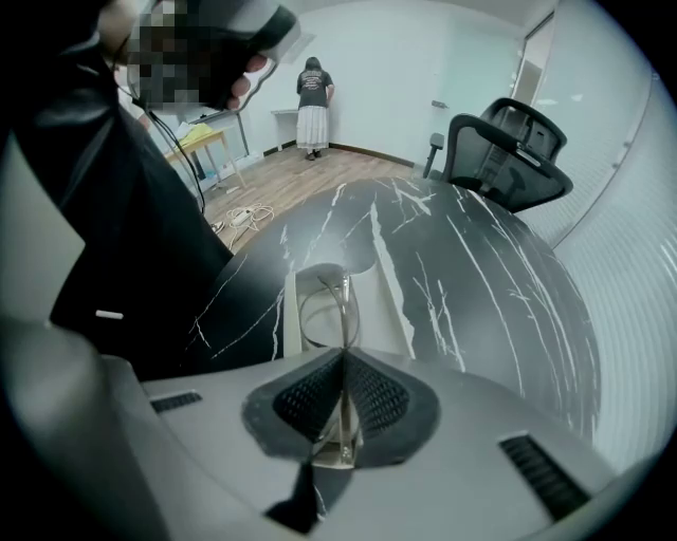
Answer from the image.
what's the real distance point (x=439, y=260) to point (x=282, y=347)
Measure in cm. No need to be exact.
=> 21
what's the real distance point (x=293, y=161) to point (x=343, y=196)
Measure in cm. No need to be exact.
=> 240
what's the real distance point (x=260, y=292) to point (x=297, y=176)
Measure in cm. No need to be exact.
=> 199
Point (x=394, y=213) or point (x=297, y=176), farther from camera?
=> point (x=297, y=176)
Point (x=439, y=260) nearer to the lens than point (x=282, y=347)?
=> No.
